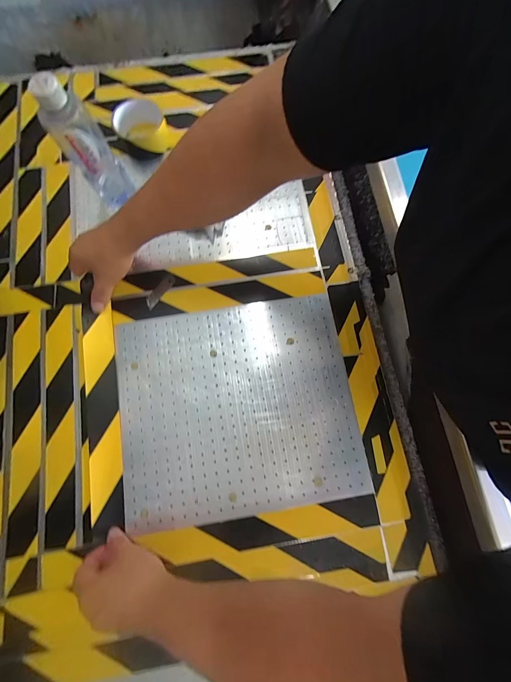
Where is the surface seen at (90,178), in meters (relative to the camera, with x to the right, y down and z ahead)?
(-0.245, -0.240, 0.415)

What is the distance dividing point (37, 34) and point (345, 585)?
3.997ft

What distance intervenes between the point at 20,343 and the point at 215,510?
374mm

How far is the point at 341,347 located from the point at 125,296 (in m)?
0.340

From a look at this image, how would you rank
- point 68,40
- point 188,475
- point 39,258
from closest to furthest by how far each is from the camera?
point 188,475 < point 39,258 < point 68,40

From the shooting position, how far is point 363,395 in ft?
1.326

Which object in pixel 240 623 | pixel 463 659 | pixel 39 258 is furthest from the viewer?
pixel 39 258

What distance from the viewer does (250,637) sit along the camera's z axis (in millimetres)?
211

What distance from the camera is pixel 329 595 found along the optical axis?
24.2 cm

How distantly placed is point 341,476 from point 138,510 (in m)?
0.273

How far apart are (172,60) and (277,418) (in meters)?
0.699

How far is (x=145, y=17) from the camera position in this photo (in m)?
0.641

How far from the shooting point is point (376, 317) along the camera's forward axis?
0.454m

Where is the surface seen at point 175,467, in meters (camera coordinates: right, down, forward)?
(-0.110, 0.173, 0.383)

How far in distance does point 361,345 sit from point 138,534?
399 mm

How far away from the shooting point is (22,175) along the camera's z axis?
490mm

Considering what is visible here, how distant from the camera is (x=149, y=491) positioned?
375mm

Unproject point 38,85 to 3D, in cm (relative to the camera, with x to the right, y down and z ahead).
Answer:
(-23.7, -27.9, 30.6)

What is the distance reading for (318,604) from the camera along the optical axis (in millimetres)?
232

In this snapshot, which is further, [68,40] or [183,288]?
[68,40]

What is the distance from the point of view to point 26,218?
474mm

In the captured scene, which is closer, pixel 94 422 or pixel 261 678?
pixel 261 678

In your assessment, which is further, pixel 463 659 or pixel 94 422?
pixel 94 422
